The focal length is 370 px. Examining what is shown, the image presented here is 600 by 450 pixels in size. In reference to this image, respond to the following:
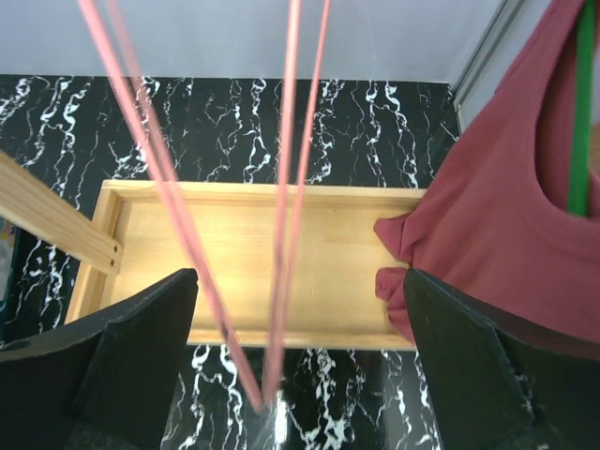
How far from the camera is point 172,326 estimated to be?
122mm

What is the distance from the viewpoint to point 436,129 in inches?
26.72

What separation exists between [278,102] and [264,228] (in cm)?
26.1

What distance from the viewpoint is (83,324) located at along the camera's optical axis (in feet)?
0.290

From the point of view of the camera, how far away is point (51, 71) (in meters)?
0.705

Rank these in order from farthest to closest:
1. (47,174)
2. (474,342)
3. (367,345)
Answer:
(47,174), (367,345), (474,342)

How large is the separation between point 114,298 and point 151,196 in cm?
16.5

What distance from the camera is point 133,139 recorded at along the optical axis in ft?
2.159

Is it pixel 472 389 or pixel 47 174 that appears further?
pixel 47 174

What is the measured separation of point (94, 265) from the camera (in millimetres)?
506

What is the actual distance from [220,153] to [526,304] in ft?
1.788

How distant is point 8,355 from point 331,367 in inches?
19.48

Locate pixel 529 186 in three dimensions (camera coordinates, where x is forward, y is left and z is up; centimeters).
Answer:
(26.0, -16.1, 3.1)

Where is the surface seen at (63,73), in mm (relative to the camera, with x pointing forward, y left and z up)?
(709, 470, 304)

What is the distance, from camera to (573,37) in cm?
27.4

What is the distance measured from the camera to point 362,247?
1.905ft

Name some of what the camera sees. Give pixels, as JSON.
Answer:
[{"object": "pink wires", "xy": [275, 366]}]

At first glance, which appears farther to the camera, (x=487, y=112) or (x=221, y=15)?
(x=221, y=15)
